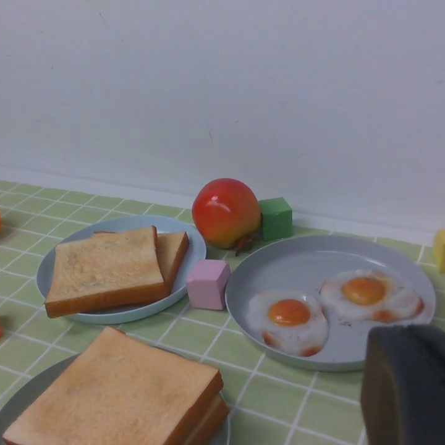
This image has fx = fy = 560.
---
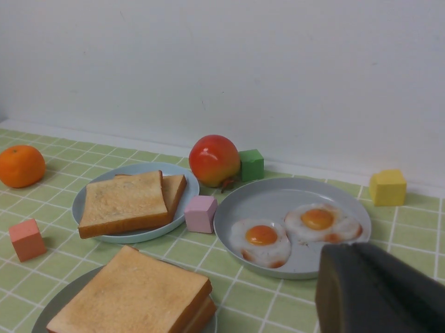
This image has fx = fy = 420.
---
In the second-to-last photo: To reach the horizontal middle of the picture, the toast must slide right.
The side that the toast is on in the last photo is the left.
